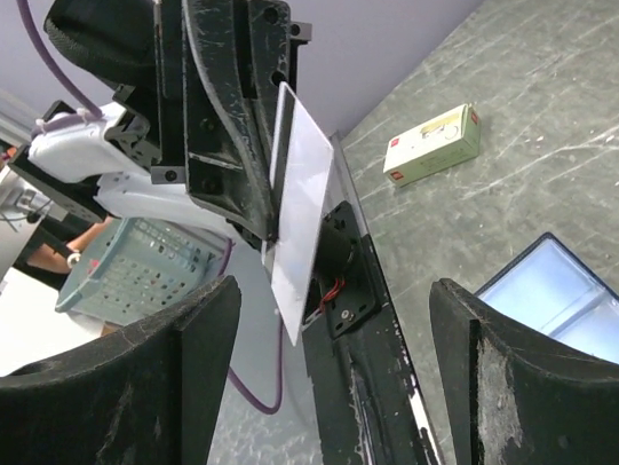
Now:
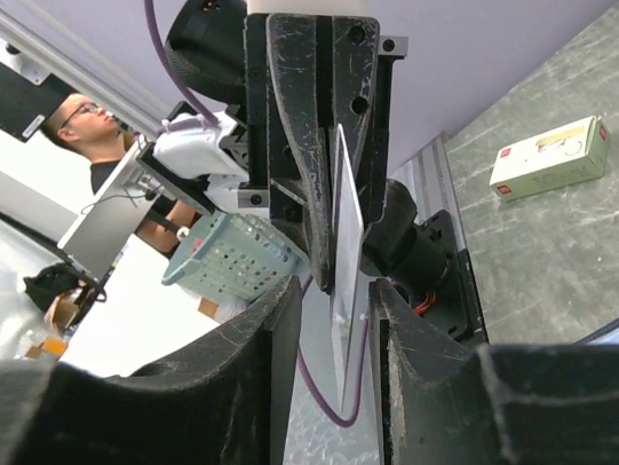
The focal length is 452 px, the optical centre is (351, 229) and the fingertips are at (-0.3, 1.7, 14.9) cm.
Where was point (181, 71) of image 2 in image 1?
[68, 50]
